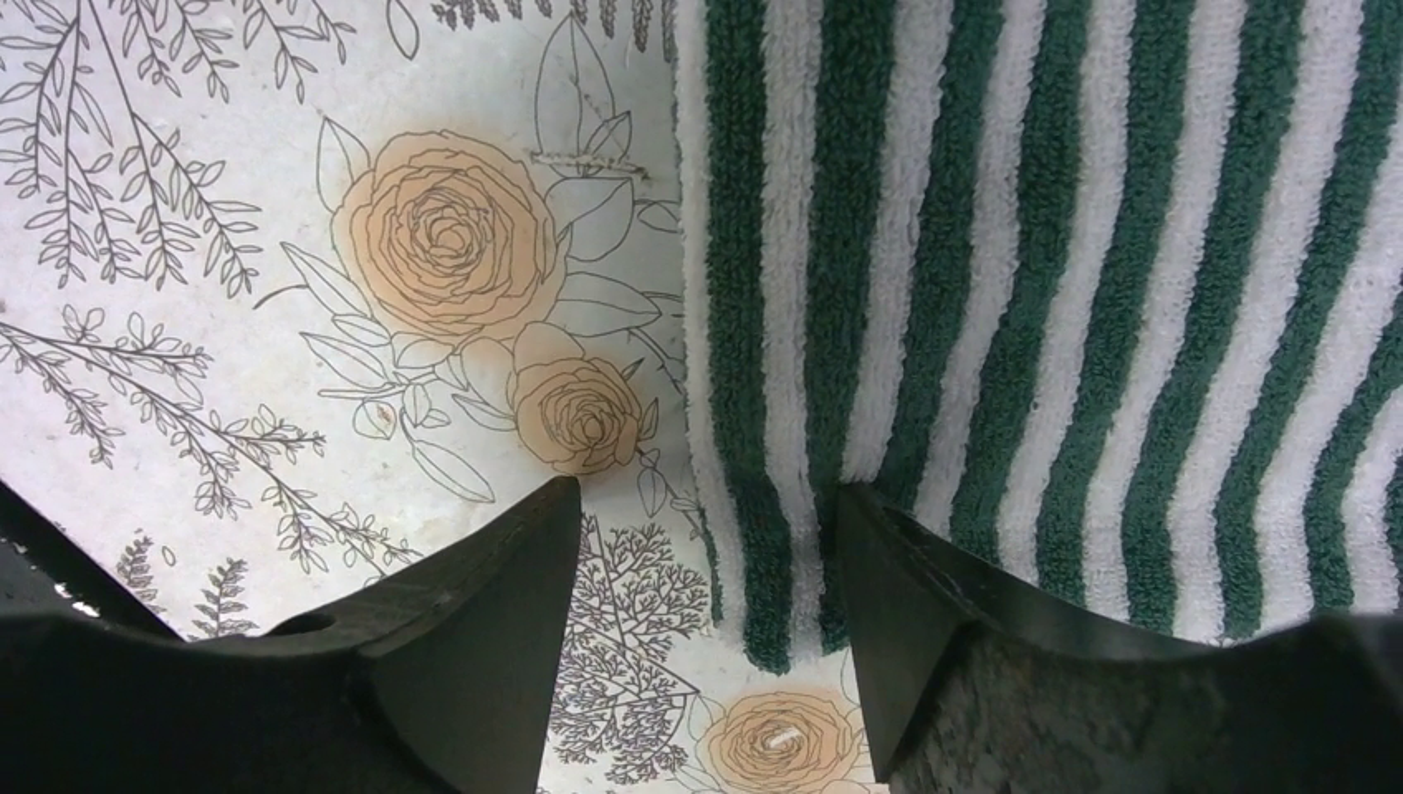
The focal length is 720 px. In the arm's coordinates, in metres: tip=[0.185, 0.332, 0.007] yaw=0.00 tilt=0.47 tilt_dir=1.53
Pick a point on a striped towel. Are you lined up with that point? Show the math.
Striped towel: at (1044, 202)
Going straight down, the gripper lands at: (703, 488)
Error right in the picture ≈ 0.054 m
Error up in the picture ≈ 0.060 m
Picture right, in the arm's axes = (cos(yaw), sin(yaw)) = (cos(0.00), sin(0.00)) = (1.000, 0.000)
Picture up, in the arm's axes = (-sin(yaw), cos(yaw)) = (0.000, 1.000)
Move = error right · picture right + error up · picture up = 0.054 · (1.000, 0.000) + 0.060 · (0.000, 1.000) = (0.054, 0.060) m
New position = tip + move = (0.185, 0.332) + (0.054, 0.060) = (0.239, 0.392) m
Length of the move = √(0.054² + 0.060²) = 0.081 m
Lined up (within 0.02 m)? 0.081 ≥ 0.02, so no
